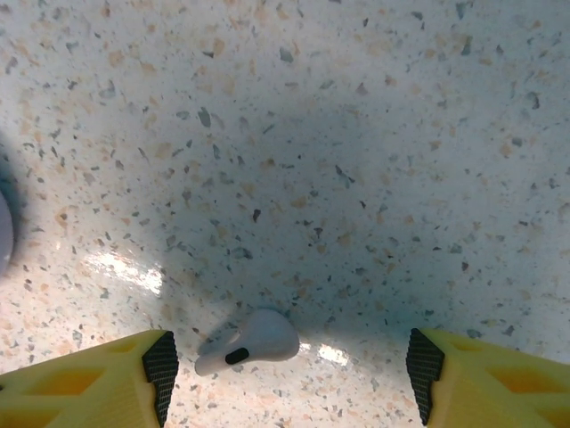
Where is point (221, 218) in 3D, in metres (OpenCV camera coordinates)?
(-0.018, 0.000, 0.098)

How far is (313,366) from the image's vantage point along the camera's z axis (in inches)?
4.13

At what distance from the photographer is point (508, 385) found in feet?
0.23

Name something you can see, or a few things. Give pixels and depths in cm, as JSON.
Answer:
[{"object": "pale earbud", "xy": [249, 341], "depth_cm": 9.4}]

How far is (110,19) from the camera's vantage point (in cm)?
9.0

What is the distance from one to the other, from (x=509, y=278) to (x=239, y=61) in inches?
3.71

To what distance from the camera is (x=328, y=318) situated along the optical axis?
0.10 meters

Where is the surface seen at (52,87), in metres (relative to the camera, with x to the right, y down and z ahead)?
(-0.063, -0.035, 0.094)

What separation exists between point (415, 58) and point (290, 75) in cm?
3.2

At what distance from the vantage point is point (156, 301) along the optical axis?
4.09 inches

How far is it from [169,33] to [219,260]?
6.2 centimetres

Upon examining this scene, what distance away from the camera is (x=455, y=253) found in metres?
0.10

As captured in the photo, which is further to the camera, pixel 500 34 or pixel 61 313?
pixel 61 313

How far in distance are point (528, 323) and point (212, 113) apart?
10.6cm

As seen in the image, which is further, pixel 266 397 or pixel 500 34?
pixel 266 397

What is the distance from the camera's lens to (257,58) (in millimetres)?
89

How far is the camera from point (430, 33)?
0.09m
